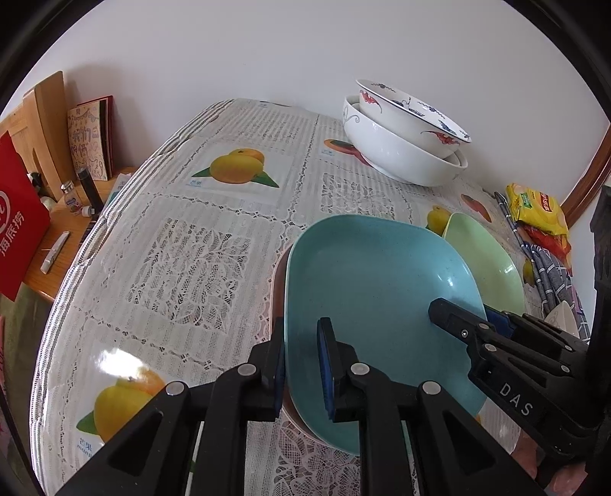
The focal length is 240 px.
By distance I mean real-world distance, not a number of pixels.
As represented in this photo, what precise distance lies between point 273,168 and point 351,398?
225 mm

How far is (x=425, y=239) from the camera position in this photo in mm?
162

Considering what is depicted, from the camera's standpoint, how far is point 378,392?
2.52 inches

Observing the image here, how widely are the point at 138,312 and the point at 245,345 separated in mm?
76

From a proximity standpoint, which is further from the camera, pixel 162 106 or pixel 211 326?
pixel 162 106

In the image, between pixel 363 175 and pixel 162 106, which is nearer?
pixel 363 175

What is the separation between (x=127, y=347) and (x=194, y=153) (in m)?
0.21

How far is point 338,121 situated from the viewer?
355 millimetres

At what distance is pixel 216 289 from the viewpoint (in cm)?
15.0

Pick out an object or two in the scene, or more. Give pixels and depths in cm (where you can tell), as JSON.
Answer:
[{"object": "green plate", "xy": [488, 259], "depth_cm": 23.8}, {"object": "cluttered wooden side table", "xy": [68, 229]}, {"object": "larger white bowl", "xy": [401, 160], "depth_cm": 22.9}, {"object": "blue plate", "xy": [374, 274], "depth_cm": 16.2}, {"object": "striped cloth", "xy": [550, 274]}, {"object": "blue-and-red patterned bowl", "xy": [412, 110]}]

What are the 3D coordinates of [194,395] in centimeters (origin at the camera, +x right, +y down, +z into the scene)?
(-3.7, 4.5, 6.6)

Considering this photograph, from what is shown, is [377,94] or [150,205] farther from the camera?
[377,94]

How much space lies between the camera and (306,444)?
10.9cm

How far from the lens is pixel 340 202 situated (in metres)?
0.22

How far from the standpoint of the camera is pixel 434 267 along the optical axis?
163 millimetres

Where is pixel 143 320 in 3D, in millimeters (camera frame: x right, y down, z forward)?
(-103, 36, 124)

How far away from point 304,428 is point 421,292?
0.414 feet

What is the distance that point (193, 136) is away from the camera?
24.5 cm
